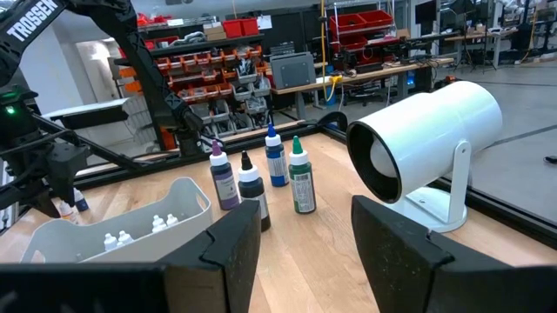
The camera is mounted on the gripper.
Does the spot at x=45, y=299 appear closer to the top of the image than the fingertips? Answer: no
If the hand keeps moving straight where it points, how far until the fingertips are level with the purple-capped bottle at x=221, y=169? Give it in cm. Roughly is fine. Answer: 33 cm
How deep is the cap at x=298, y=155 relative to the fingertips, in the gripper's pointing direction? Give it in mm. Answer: 288 mm
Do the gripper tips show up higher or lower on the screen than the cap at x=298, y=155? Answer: lower
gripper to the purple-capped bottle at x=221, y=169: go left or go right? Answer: left
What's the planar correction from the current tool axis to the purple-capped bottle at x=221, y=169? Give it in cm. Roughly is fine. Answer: left: 11 cm; down: 12 cm
